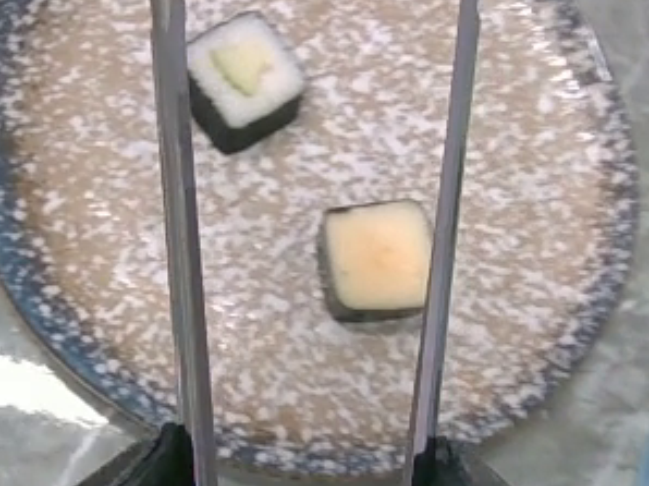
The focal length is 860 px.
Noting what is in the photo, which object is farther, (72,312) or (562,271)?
(562,271)

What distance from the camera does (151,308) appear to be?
0.319 m

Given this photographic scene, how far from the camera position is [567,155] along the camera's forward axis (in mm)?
381

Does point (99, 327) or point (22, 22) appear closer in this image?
point (99, 327)

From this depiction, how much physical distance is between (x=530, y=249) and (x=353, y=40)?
0.117 meters

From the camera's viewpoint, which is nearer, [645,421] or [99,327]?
[99,327]

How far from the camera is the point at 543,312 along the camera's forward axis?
1.153 feet

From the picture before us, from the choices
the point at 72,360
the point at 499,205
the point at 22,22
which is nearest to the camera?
the point at 72,360

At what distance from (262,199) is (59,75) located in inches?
3.60

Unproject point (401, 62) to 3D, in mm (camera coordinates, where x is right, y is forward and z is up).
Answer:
(34, 380, 77)

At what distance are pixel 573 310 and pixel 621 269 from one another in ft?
0.088

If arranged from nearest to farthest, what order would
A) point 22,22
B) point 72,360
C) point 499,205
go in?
1. point 72,360
2. point 22,22
3. point 499,205

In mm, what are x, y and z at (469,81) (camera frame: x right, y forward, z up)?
(62, 377, 68)

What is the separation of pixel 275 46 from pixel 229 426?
14.7 centimetres

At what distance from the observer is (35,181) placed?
1.064ft

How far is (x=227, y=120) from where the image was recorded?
327mm

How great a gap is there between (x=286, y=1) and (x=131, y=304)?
0.487 feet

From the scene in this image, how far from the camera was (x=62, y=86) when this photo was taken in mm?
341

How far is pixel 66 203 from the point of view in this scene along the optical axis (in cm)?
32.6

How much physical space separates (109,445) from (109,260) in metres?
0.069

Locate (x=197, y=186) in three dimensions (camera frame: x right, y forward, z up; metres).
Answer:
(-0.050, 0.339, 0.021)

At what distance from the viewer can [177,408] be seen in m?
0.298

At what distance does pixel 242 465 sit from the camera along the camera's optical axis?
295mm
